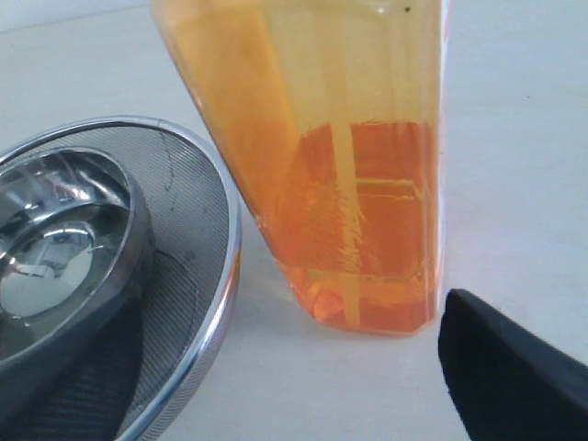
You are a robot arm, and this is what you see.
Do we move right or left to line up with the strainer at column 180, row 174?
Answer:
left
